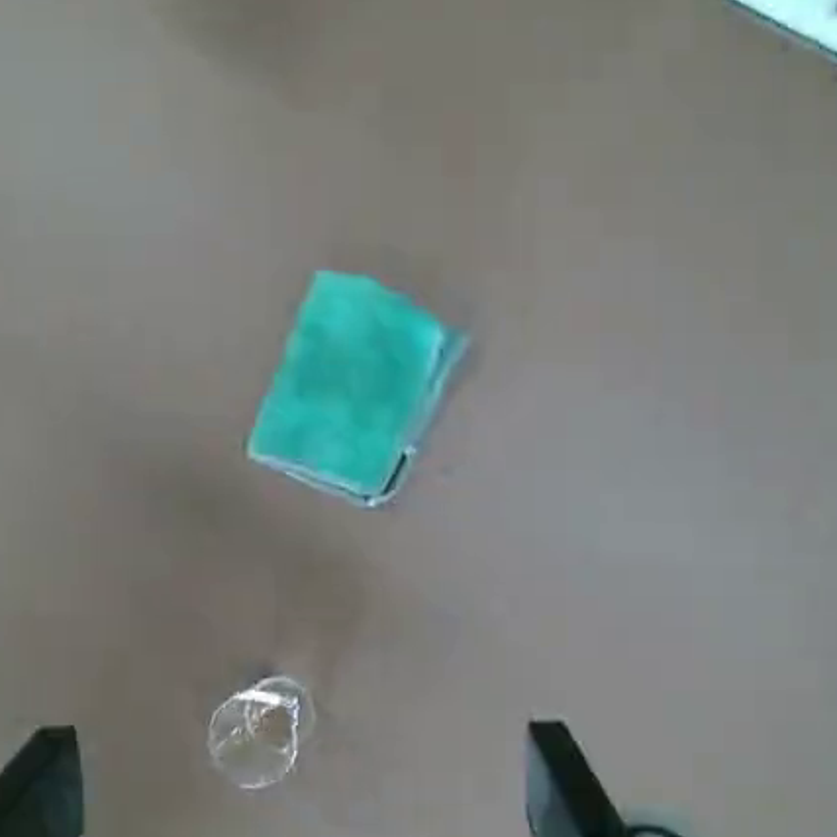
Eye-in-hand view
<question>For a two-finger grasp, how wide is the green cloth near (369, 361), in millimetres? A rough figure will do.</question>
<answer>114 millimeters</answer>
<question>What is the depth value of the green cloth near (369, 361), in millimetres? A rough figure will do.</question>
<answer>535 millimeters</answer>
